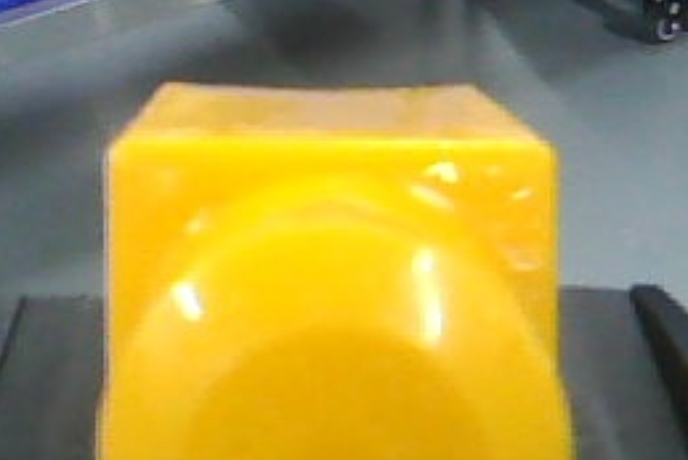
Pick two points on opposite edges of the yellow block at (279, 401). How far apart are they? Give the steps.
Physical size ~ 2.9 cm
Edges: (104, 401), (564, 401)
Size in pixels = 564 - 104 = 460 px
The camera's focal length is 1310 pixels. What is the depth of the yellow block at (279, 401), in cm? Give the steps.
Distance = focal length * physical size / size in pixels = 1310 * 2.9 / 460 = 8.3 cm
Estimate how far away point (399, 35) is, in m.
2.330
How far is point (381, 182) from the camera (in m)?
0.093
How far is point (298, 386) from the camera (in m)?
0.078
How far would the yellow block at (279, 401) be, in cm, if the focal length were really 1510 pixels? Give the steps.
Distance = focal length * physical size / size in pixels = 1510 * 2.9 / 460 = 9.5 cm
